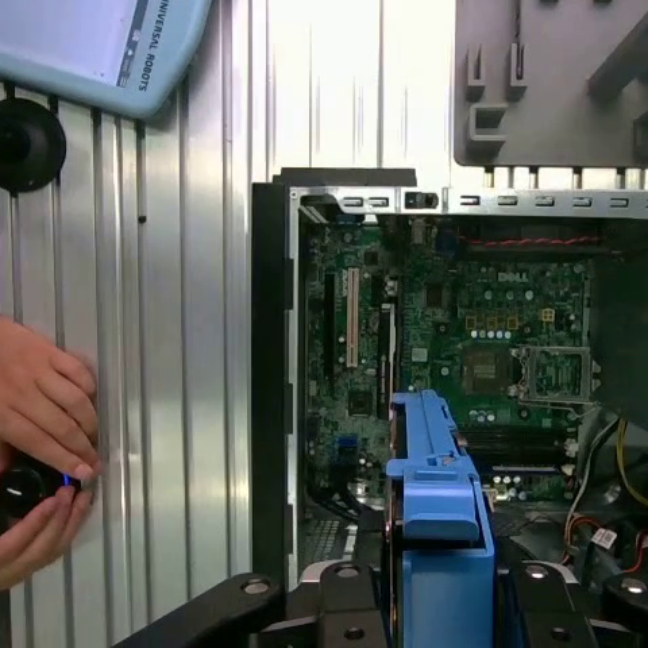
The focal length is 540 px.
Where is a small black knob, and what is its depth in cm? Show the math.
Pixel: (30, 479)
Endpoints: (20, 455), (41, 500)
Apparent size = sqrt((41 - 20)^2 + (500 - 455)^2) = 50 px
Real size: about 4.5 cm
Distance from the camera = focal length * real size / apparent size = 540 * 4.5 / 50 = 48.6 cm
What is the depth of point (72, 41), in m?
0.450
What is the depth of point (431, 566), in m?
0.127
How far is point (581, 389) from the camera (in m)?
0.470
